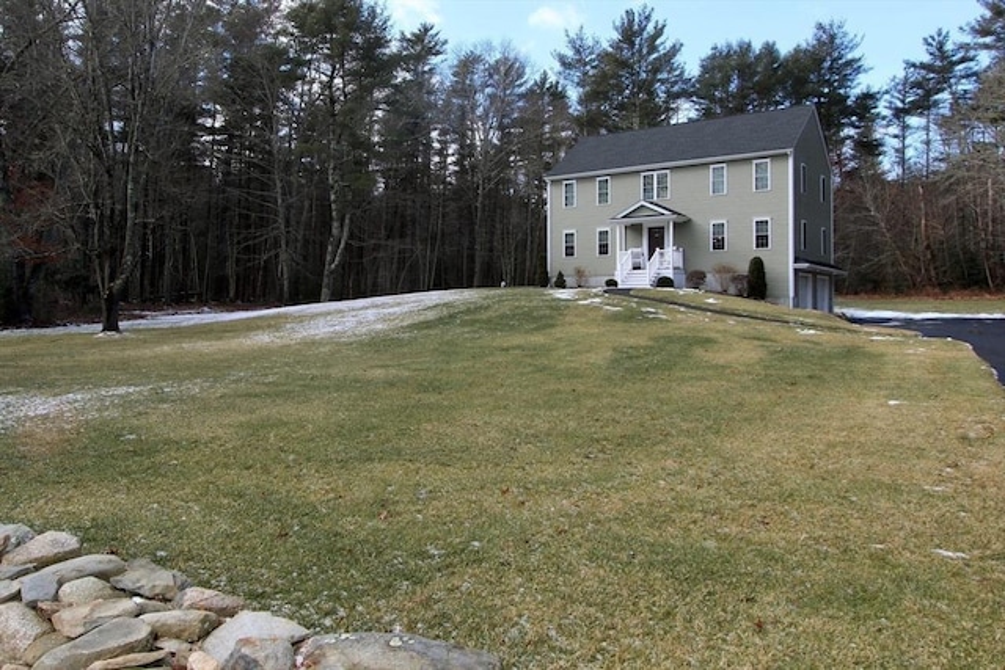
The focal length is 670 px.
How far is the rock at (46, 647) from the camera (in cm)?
254.7
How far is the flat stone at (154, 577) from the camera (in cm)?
305.3
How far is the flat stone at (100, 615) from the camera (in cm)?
270.9
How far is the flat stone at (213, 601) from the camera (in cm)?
288.6
